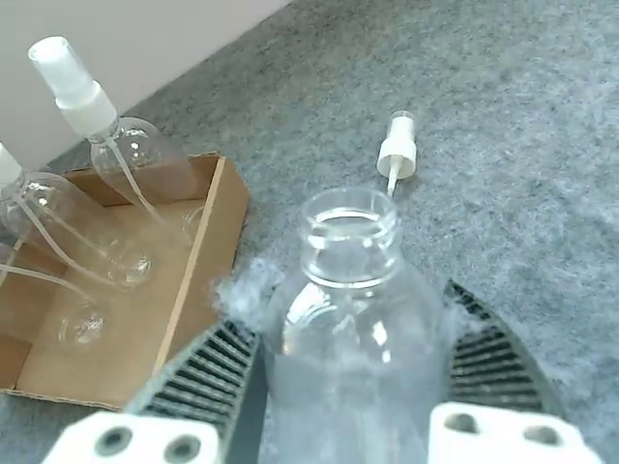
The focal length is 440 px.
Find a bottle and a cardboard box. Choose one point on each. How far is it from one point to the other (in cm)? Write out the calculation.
Bottle: pixel (45, 212), depth ≈ 24.1 cm
Cardboard box: pixel (153, 319), depth ≈ 27.7 cm
Gap across the image ≈ 8.1 cm
Depth gap = 27.7 - 24.1 = 3.6 cm
Distance = √(gap across the image² + depth gap²) = √(8.1² + 3.6²) = 8.9 cm
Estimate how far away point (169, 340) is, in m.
0.216
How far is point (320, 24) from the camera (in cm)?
38.3
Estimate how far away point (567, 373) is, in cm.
19.0
